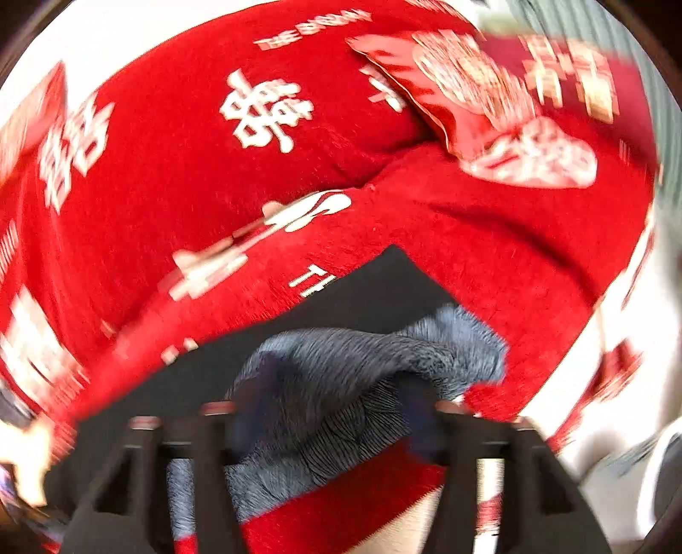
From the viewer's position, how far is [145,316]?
1.368ft

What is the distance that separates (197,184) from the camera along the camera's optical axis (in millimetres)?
409

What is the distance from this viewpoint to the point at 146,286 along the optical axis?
44.0cm

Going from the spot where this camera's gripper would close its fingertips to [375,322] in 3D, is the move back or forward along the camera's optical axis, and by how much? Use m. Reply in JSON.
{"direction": "forward", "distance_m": 0.057}

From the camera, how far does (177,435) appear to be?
2.52 inches

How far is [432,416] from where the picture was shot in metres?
0.076

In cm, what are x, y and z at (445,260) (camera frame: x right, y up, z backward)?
(11.0, 3.0, -24.4)

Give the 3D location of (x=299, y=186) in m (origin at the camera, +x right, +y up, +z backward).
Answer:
(-0.070, 0.209, -0.493)

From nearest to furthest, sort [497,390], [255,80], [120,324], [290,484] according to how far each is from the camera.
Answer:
1. [290,484]
2. [497,390]
3. [255,80]
4. [120,324]

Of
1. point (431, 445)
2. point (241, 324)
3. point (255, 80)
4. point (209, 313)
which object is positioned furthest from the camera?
point (255, 80)

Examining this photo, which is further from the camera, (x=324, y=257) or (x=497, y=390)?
(x=324, y=257)

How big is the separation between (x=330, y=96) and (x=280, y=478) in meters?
0.622

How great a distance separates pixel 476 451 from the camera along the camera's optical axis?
57mm

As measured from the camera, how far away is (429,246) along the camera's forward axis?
0.265m

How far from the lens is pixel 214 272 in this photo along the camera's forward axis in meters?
0.414

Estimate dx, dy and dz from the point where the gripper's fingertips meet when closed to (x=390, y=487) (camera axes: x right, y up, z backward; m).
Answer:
(0.036, -0.092, -0.004)

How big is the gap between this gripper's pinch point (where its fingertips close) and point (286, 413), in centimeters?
4.1

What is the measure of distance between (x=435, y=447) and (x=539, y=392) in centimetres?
15.3

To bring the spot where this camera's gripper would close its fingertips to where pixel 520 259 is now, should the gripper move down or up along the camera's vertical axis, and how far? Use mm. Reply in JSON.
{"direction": "up", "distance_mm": 68}

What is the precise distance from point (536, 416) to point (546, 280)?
0.131 metres

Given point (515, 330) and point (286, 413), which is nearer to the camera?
point (286, 413)

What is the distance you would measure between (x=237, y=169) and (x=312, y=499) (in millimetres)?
500

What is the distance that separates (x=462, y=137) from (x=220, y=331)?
533 millimetres

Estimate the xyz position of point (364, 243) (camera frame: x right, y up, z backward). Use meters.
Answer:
(0.036, 0.055, -0.305)

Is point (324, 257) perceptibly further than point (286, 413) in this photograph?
Yes

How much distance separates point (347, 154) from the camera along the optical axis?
0.498 metres

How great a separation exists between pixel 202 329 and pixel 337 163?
41.2 cm
